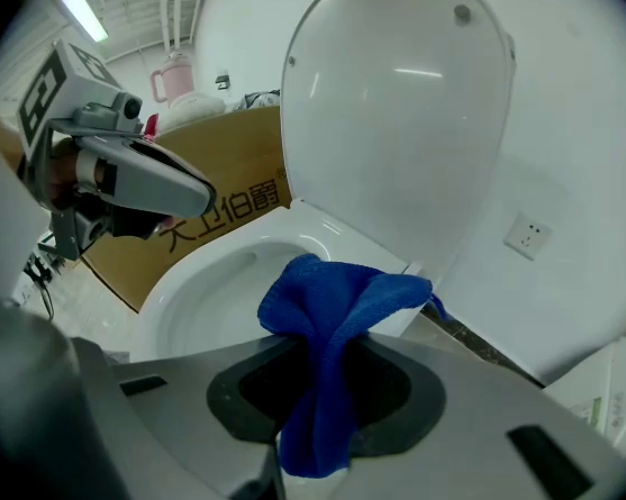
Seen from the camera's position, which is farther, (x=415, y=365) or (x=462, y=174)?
(x=462, y=174)

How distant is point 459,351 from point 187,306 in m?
0.836

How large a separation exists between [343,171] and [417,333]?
624 mm

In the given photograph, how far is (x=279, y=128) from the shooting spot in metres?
0.404

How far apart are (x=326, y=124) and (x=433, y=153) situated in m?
0.171

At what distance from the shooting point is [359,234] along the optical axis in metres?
0.280

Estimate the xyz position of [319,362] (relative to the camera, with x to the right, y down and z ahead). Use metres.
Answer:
(0.003, 0.072, 0.097)

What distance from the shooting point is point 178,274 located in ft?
0.972

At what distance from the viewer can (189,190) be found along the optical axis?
0.319 ft

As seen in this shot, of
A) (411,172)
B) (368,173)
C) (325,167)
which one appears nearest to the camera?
(411,172)

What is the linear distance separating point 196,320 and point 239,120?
0.472 m

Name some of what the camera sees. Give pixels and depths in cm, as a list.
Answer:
- seat (171,297): 26.4 cm
- cloth (334,292): 10.7 cm

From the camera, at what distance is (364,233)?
0.275 m

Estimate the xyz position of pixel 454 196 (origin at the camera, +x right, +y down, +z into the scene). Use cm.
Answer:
(13.9, -5.4, 13.2)

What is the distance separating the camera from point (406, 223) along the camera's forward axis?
197 mm

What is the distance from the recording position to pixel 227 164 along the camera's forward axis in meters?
0.384

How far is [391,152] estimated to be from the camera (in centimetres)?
17.0

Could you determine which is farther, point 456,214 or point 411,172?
point 411,172
